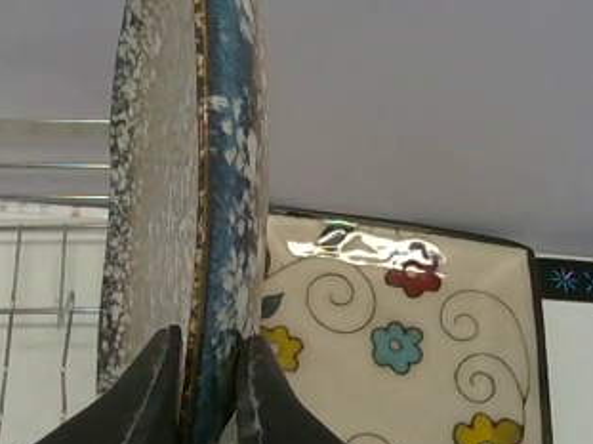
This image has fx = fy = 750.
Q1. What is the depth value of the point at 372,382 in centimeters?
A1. 48.2 centimeters

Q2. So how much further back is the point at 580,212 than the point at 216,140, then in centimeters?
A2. 40.6 centimeters

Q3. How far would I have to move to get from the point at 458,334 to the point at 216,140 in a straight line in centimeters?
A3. 40.9 centimeters

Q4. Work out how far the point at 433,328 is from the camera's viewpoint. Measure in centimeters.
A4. 50.7 centimeters

